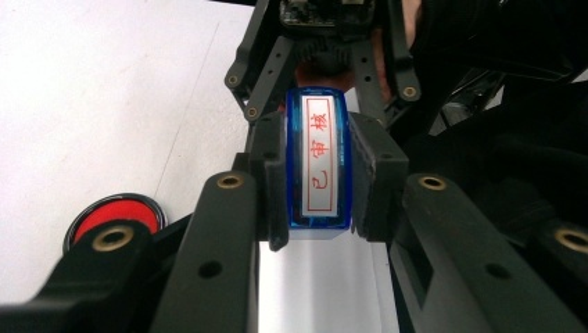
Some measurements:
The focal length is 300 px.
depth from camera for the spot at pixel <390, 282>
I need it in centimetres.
23.7
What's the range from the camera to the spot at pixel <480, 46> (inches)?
12.4
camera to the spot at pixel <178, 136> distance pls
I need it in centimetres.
29.6
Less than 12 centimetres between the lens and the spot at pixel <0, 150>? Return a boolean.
False
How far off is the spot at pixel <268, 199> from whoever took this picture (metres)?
0.085
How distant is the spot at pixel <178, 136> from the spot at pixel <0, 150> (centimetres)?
14.6
